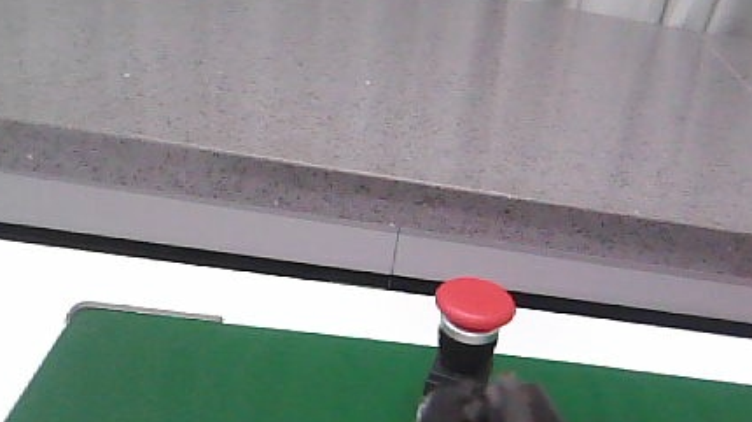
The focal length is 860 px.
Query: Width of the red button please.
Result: Roughly 3.5 cm.
